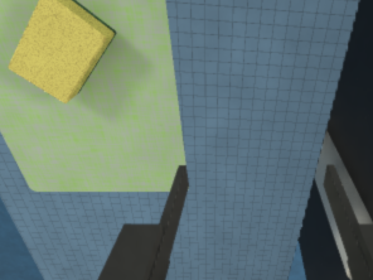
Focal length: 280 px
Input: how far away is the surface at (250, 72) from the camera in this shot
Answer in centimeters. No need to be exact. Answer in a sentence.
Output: The estimated depth of the surface at (250, 72) from the camera is 34 centimeters.
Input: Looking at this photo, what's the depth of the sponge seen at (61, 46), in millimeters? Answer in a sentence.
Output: The sponge seen at (61, 46) appears at a camera distance of 336 millimeters.
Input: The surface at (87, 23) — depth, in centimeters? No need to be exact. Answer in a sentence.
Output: The camera sees the surface at (87, 23) at a depth of 32 centimeters.
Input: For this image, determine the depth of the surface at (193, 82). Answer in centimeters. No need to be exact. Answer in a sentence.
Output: The camera sees the surface at (193, 82) at a depth of 36 centimeters.
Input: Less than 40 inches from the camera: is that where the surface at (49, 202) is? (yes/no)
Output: Yes
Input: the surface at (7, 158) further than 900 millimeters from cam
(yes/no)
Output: No
